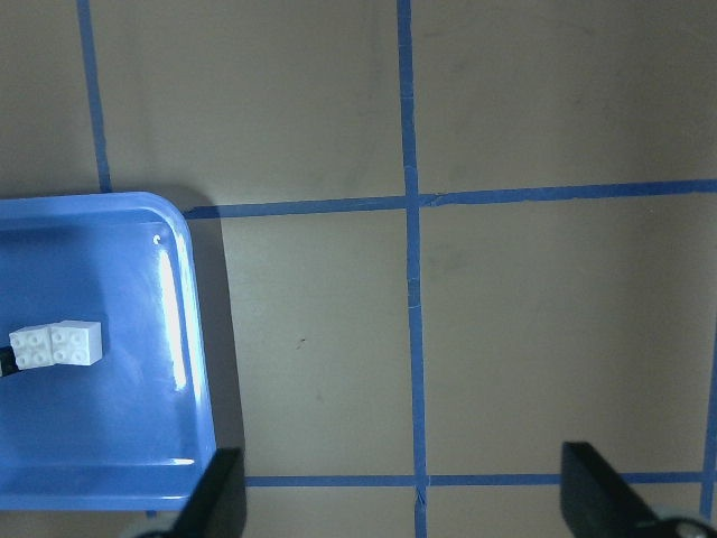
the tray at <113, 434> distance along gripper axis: 11.5 inches.
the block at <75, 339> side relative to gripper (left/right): Left.
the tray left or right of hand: Left.
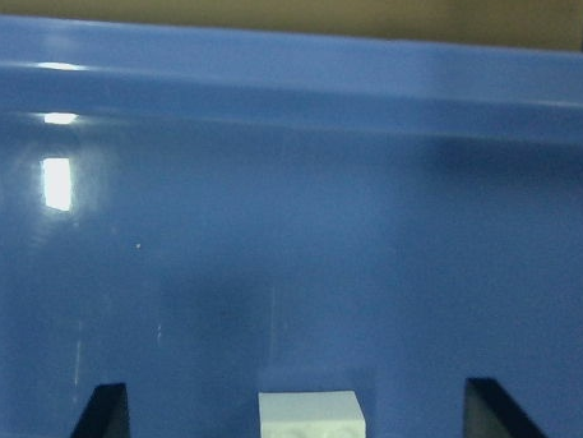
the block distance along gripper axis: 0.5 inches.
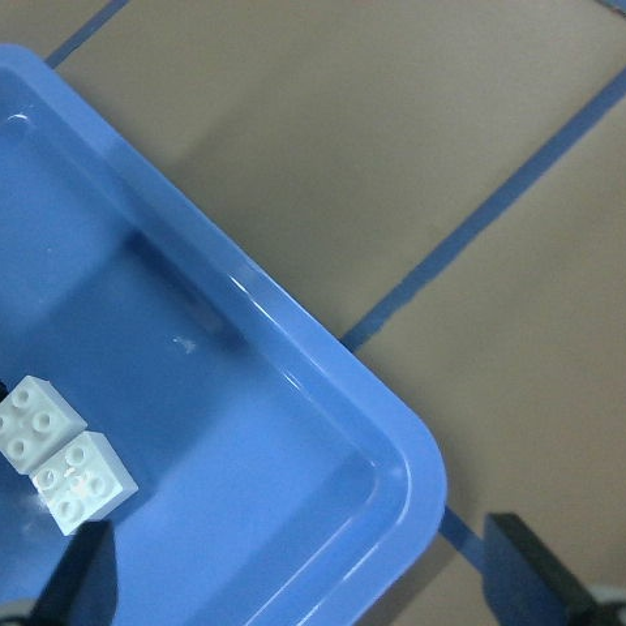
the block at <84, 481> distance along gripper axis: 3.9 inches.
